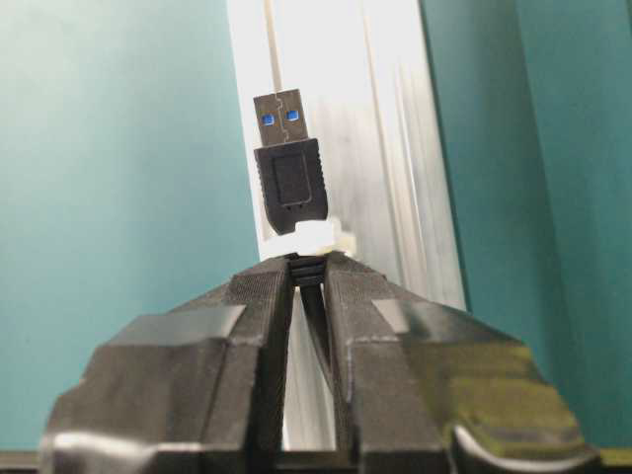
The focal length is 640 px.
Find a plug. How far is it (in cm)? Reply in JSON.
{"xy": [288, 158], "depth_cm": 15.5}
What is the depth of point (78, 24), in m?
0.223
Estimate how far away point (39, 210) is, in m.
0.217
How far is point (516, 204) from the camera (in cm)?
22.8
